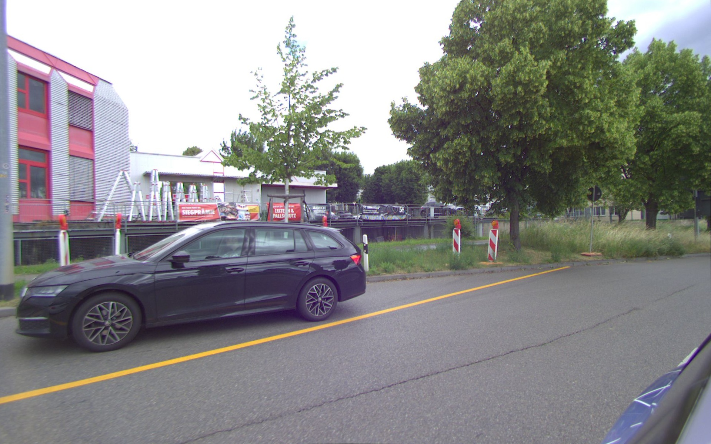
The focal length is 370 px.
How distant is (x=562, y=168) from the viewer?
596 inches

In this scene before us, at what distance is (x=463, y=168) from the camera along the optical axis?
44.6 feet

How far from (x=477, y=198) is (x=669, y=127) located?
58.3ft

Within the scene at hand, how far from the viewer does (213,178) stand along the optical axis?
37.1 metres

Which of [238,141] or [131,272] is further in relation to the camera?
[238,141]

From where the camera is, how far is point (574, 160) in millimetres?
13877

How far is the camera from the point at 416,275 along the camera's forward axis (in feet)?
32.5

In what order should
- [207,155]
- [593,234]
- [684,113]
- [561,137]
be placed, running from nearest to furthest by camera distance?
[561,137]
[593,234]
[684,113]
[207,155]

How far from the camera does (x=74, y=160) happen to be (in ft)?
53.9

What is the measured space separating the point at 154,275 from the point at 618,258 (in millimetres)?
17170

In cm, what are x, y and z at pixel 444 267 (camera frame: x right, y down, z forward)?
(276, 140, 1079)

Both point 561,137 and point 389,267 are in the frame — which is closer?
point 389,267

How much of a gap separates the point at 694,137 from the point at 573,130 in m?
13.2

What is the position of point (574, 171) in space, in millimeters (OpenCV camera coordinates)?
(8252, -1633, 13554)

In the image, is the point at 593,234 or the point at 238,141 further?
the point at 593,234

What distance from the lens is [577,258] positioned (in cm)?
1385

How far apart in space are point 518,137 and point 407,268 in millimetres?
7408

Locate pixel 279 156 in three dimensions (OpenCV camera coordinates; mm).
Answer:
(-1840, -1510, 9416)

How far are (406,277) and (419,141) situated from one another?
21.7 feet

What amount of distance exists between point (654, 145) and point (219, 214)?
2588 centimetres

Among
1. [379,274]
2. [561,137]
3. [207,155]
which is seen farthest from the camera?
[207,155]

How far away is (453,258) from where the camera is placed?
10.8m

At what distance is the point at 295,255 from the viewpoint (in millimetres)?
5315
